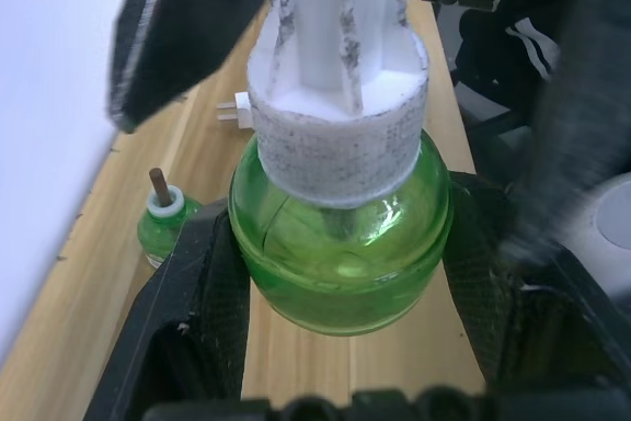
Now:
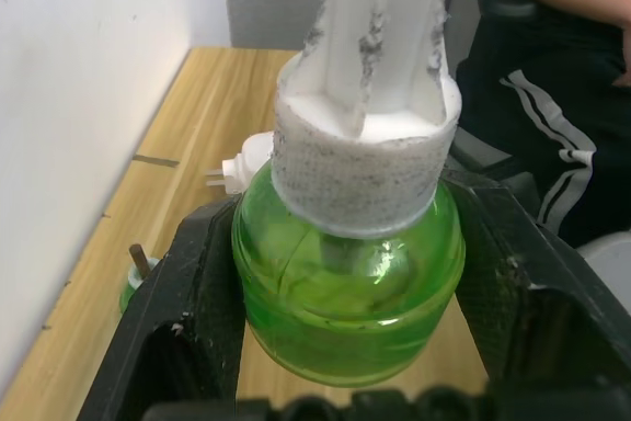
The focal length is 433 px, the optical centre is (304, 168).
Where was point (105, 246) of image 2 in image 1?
[116, 179]
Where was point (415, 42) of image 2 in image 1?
moved
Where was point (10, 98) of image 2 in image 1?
[13, 16]
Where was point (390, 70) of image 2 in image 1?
moved
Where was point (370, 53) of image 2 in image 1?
moved
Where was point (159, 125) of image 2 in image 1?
hidden
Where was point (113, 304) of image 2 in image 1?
[128, 235]
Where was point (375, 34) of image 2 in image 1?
moved
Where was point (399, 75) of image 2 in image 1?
moved
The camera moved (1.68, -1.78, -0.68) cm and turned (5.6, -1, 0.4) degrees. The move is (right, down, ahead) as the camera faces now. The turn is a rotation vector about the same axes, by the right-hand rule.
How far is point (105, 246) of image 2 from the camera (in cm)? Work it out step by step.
Same point in image 1: (116, 179)
Lens distortion: small
With the camera's turn undone = (116, 179) rotated by (-5.6, 1, -0.4) degrees = (124, 223)
Shift in y = 223 - 246 = -23 px
Pixels from centre = 223 - 168 = 55 px
Depth = (focal length * move down - pixels from centre * move ahead) / shift = (433 * (-1.78) - 55 * (-0.68)) / (-23) = (-770.74 - (-37.4)) / (-23) = -733.34 / (-23) = 31.9 cm
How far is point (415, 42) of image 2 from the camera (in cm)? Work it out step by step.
Same point in image 1: it moved, so can't triangulate
Depth ~ 5.8 cm
